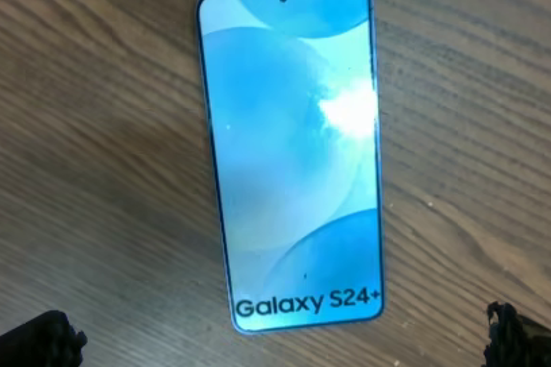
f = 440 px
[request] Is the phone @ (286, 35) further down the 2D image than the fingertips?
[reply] no
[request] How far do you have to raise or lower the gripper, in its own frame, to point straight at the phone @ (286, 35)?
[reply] up by 0.045 m
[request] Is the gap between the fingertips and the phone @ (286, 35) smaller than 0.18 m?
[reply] yes
